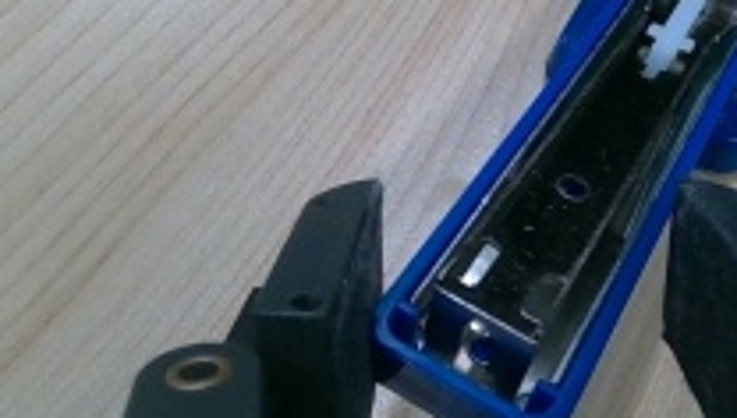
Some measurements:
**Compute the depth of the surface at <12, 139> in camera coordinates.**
172 millimeters

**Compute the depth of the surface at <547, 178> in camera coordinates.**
108 millimeters

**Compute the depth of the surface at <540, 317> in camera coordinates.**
94 millimeters

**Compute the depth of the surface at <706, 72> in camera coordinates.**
128 millimeters

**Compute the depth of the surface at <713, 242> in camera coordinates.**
81 millimeters

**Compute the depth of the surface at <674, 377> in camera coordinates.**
136 millimeters

